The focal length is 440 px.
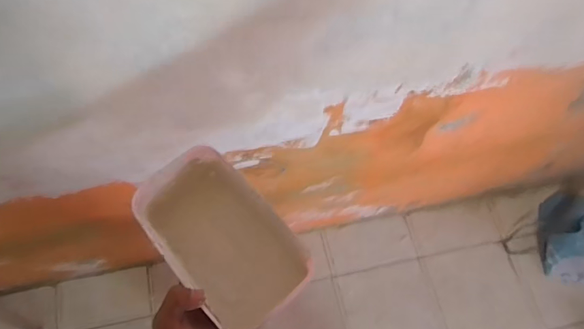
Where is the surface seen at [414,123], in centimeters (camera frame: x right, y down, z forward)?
(24.7, -8.3, 89.3)

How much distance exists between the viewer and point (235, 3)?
0.473 m

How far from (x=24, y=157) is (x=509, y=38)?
30.35 inches

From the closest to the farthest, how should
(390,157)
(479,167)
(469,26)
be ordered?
(469,26)
(390,157)
(479,167)

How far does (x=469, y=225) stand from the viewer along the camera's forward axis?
60.57 inches

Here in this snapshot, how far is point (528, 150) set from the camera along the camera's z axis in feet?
4.335

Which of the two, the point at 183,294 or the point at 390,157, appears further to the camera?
the point at 390,157

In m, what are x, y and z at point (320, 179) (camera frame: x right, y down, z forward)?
(0.069, 0.037, 1.076)

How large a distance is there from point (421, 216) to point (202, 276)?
1.196 metres

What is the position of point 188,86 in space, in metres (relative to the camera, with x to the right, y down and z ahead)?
(-0.143, -0.107, 0.596)

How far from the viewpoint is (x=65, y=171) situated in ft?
2.326

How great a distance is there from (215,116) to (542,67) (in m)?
0.574

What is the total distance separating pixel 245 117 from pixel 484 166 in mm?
925

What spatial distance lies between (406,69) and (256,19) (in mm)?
284

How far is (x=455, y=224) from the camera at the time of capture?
1540 mm

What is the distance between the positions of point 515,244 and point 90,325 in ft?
4.781

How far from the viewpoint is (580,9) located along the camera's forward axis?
638 millimetres

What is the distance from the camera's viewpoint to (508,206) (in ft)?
5.247

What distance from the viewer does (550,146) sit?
134.5 centimetres

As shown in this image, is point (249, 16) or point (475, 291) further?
point (475, 291)

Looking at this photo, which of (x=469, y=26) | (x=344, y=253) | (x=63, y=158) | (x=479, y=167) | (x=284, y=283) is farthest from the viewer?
(x=344, y=253)

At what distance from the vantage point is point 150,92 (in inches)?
23.13

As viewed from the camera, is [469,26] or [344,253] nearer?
[469,26]
